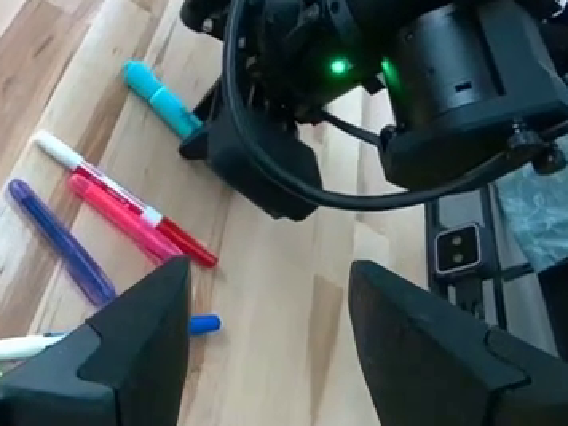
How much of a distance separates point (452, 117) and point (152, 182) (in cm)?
19.8

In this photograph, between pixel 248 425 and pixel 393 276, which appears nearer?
pixel 393 276

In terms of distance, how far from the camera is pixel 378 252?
1.543 ft

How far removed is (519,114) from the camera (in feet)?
0.724

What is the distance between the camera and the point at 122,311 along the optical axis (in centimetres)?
7.6

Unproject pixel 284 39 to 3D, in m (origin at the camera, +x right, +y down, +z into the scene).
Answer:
(0.000, -0.101, 0.298)

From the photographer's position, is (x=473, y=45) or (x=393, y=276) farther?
(x=473, y=45)

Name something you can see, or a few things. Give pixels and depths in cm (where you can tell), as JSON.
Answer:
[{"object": "purple marker", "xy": [59, 240], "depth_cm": 27.8}, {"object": "blue marker", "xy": [198, 326]}]

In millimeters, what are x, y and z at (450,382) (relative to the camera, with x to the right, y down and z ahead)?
(22, 23, 72)

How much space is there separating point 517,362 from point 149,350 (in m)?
0.047

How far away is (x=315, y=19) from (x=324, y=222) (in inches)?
7.57

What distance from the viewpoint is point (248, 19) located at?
291 mm

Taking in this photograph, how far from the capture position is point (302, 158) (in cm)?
33.2

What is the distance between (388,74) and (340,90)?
45 millimetres

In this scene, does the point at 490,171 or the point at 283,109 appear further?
the point at 283,109

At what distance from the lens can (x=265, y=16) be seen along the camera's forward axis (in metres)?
0.293

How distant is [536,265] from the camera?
2562 mm

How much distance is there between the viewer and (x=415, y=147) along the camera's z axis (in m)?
0.235
